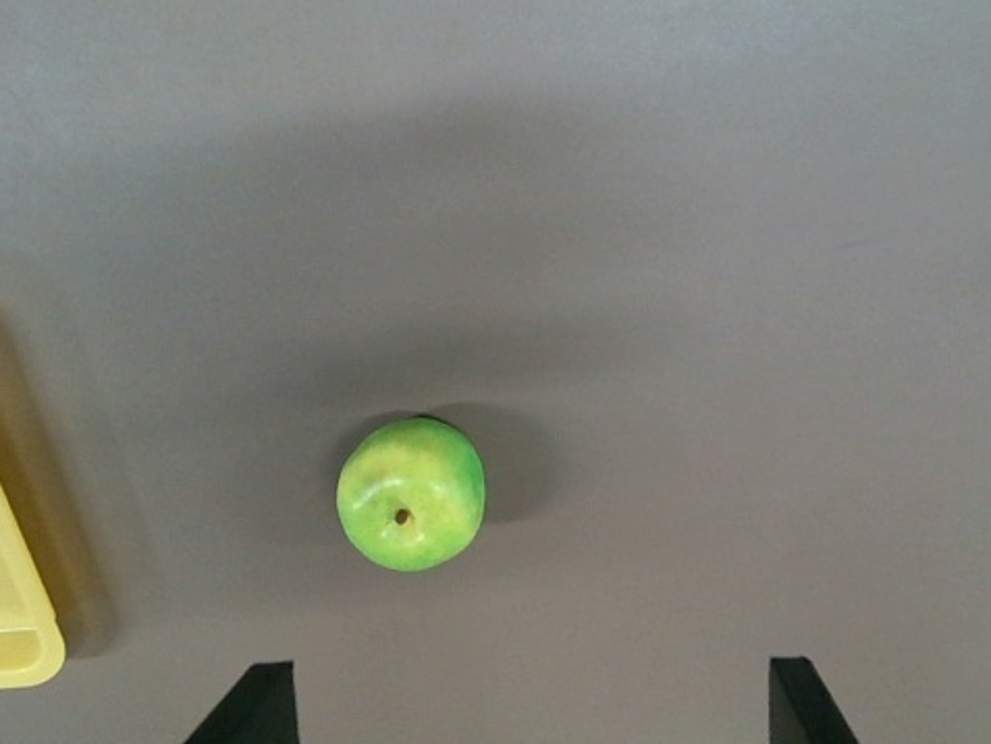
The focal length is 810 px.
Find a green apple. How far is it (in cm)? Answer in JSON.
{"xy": [412, 481], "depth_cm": 41.5}
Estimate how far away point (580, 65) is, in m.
0.397
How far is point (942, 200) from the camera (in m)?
0.420
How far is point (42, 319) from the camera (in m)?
0.452
